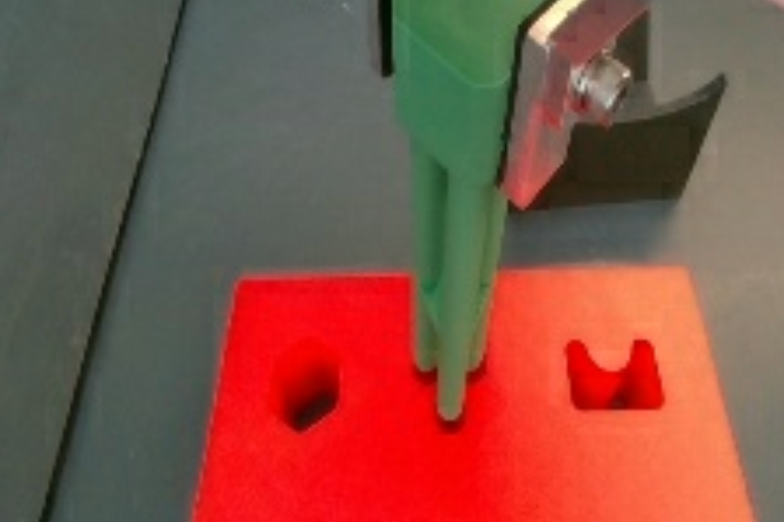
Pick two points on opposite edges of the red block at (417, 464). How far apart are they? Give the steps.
Physical span ≈ 22.7 cm
Endpoints: (204, 464), (736, 464)
Span in pixels = 736 − 204 = 532 px
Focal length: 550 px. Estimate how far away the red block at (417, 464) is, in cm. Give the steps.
Depth = focal length × physical span / span in pixels = 550 × 22.7 / 532 = 23.5 cm
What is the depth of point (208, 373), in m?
0.31
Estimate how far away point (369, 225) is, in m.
0.35
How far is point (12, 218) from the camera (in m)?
0.29
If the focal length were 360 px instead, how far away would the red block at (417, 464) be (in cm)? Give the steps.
Depth = focal length × physical span / span in pixels = 360 × 22.7 / 532 = 15.4 cm
